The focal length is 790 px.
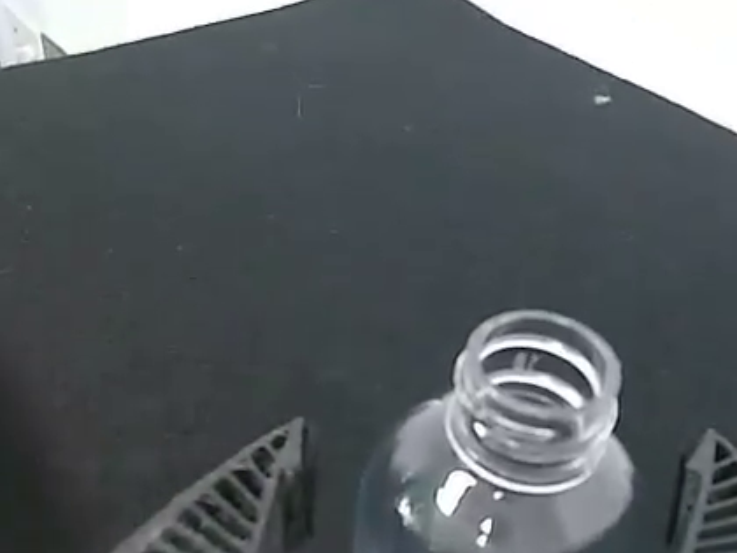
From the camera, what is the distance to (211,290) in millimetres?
299

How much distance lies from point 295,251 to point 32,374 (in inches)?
4.12

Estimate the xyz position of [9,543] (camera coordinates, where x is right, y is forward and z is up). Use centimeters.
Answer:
(-10.1, 22.4, -7.5)

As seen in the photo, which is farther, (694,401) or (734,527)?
(694,401)

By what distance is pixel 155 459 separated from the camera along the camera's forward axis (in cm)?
24.3

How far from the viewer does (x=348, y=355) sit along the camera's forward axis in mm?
275

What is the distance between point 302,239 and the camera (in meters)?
0.323

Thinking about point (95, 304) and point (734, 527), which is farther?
point (95, 304)

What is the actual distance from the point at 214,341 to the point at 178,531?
177 millimetres

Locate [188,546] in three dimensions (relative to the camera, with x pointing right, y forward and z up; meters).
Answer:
(-0.023, 0.102, -0.035)

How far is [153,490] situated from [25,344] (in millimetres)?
81

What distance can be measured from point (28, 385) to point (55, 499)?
48 millimetres

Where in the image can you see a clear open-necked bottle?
(520, 488)

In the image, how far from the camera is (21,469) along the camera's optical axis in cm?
24.3

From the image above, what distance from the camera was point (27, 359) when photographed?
275mm

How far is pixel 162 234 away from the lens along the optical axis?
0.324 meters

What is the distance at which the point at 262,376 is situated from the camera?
26.7 cm
